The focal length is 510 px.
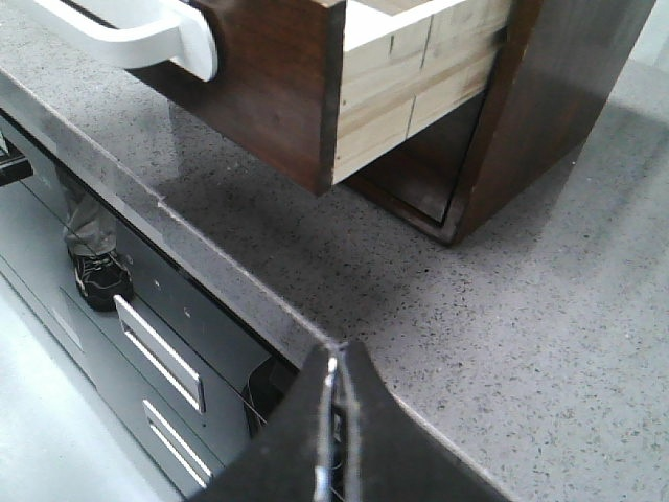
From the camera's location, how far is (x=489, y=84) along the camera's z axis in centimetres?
28.3

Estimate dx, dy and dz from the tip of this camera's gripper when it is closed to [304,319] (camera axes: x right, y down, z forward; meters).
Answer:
(-0.021, 0.015, 0.186)

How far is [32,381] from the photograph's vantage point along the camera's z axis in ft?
3.928

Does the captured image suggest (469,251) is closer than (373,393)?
No

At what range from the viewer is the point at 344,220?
373 mm

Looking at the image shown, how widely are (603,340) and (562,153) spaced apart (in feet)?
0.668

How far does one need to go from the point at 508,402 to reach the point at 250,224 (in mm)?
200

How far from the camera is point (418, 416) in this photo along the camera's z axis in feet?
0.870

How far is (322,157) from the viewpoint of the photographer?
20.0cm

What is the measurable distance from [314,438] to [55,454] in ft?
4.057

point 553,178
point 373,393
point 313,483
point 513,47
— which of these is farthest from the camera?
point 553,178

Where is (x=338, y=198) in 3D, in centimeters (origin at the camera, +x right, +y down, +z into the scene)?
(0.0, -3.2, 39.2)

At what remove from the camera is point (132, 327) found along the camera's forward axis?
649 millimetres

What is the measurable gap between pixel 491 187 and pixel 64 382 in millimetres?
1187

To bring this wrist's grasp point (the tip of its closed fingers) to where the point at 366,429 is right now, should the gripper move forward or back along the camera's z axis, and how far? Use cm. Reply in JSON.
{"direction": "back", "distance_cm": 3.9}

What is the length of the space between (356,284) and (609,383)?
155 millimetres

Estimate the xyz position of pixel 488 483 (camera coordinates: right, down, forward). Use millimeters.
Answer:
(71, 115, 244)

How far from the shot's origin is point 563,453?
10.16 inches

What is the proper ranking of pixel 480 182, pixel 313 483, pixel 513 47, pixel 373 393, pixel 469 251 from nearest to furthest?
1. pixel 313 483
2. pixel 373 393
3. pixel 513 47
4. pixel 480 182
5. pixel 469 251

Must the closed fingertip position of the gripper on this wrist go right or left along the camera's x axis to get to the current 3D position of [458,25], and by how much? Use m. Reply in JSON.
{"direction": "right", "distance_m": 0.053}

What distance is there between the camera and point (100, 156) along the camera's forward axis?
41.1 cm

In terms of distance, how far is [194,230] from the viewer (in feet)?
1.149

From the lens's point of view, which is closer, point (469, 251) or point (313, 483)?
point (313, 483)

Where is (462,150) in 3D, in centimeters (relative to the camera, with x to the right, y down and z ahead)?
(7.6, -5.5, 31.2)

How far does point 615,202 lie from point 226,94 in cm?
34.6

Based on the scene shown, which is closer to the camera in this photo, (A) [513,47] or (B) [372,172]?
(A) [513,47]

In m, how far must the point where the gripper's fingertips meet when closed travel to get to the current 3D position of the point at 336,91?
0.109
